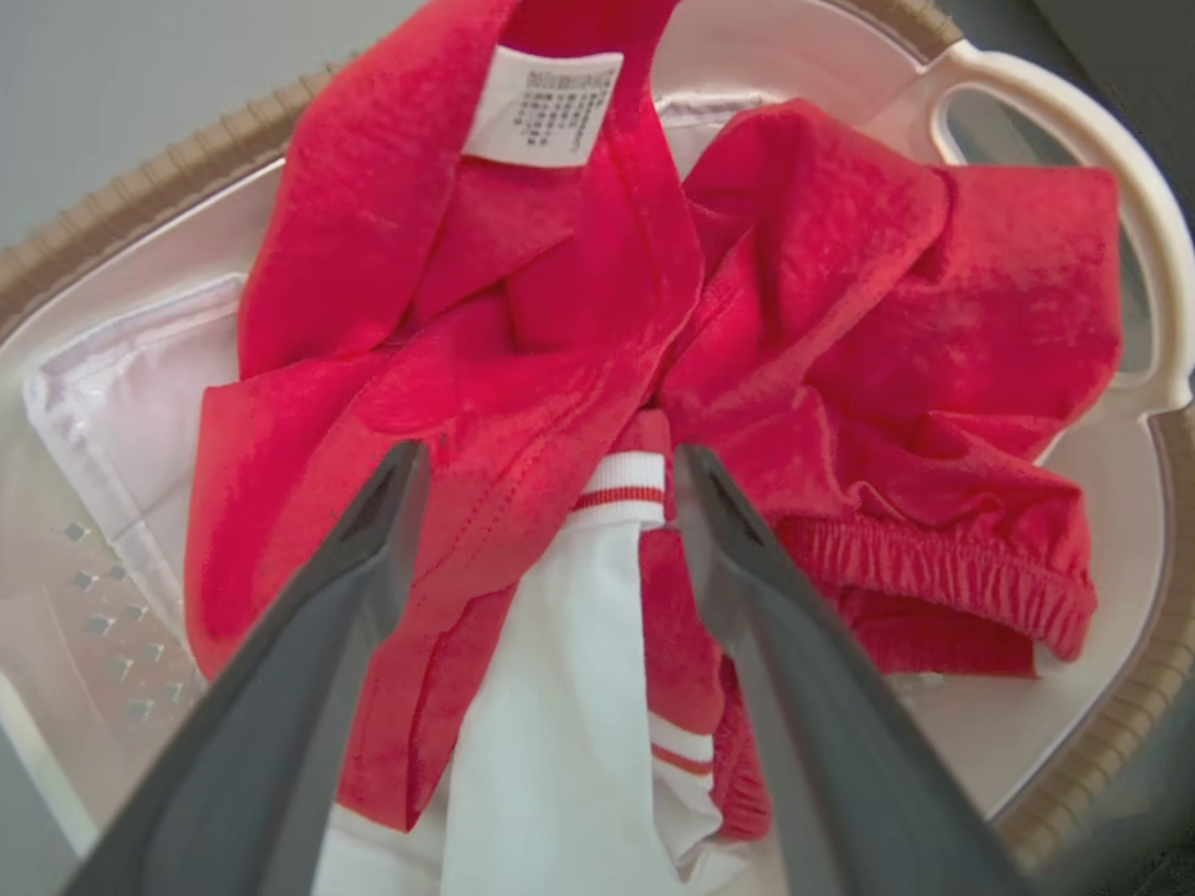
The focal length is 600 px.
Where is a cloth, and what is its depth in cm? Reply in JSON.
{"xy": [824, 309], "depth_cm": 15.1}
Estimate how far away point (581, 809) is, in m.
0.126
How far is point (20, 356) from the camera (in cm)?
12.7
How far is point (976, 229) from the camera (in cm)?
13.9
